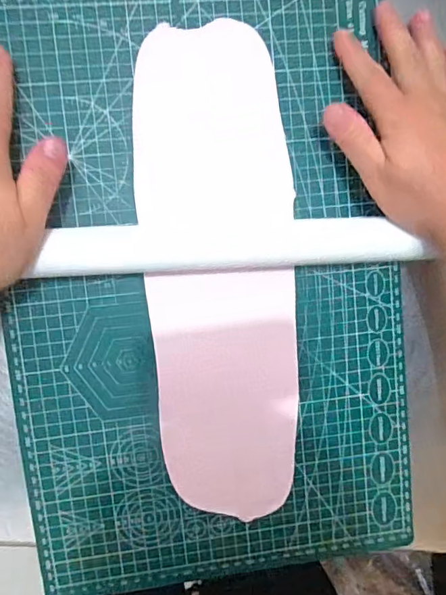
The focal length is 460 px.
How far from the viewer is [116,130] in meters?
0.325

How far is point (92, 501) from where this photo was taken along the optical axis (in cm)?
35.2

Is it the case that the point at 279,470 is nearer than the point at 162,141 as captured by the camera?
No

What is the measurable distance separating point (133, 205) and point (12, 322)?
120 millimetres

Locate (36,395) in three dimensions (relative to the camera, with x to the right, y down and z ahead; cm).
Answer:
(-13.6, 7.1, 33.7)

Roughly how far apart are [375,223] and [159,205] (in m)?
0.157

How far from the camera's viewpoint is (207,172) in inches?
13.44

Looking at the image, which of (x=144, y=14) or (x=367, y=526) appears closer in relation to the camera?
(x=144, y=14)

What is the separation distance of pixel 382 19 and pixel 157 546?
42.3cm

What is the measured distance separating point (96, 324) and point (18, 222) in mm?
98

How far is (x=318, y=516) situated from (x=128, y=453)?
0.532 feet

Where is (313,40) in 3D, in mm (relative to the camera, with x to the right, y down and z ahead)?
(65, -185, 334)

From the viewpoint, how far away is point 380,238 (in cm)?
33.5

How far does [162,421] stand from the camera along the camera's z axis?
34.8 cm

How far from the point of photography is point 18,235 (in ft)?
0.877

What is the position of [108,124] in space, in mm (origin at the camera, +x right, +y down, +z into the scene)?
(-80, -121, 324)

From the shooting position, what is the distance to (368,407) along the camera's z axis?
37.1 centimetres

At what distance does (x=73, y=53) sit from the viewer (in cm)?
31.7

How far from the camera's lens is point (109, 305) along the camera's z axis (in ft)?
1.108

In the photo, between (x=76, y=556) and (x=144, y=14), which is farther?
(x=76, y=556)

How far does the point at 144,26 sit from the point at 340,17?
140mm
